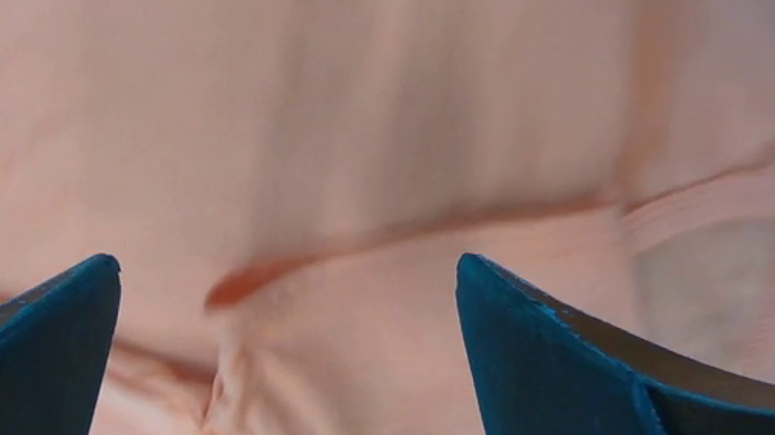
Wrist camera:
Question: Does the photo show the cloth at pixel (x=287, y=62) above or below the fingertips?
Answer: Above.

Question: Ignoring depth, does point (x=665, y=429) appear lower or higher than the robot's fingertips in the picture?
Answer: Lower.

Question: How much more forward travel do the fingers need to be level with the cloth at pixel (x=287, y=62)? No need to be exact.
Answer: About 9 centimeters.

